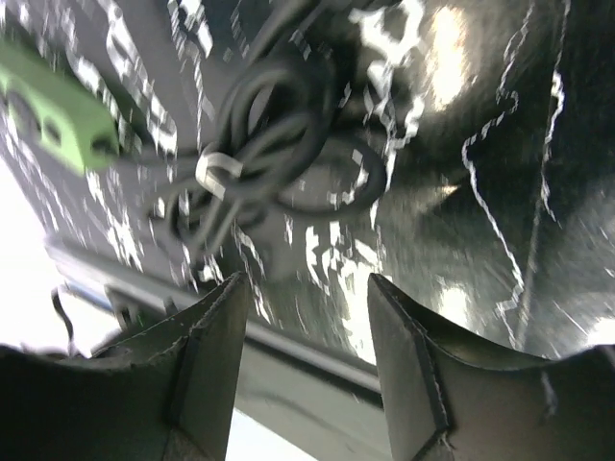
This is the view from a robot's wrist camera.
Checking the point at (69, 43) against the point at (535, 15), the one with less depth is the point at (535, 15).
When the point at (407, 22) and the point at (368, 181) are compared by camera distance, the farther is the point at (368, 181).
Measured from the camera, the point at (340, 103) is 5.8 in away.
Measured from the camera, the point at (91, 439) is 2.0 in away.
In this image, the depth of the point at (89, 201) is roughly 14.3 in.
